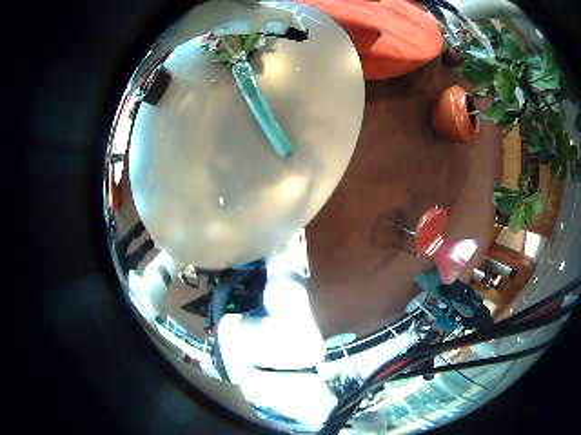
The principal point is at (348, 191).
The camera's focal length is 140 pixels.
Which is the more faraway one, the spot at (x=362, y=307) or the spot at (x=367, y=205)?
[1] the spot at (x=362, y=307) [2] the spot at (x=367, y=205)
1
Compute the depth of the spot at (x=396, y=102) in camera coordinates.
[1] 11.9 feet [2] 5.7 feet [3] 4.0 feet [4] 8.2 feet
3
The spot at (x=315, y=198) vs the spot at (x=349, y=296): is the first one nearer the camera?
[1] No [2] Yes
2
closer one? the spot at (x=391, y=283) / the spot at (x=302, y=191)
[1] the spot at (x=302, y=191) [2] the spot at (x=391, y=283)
1
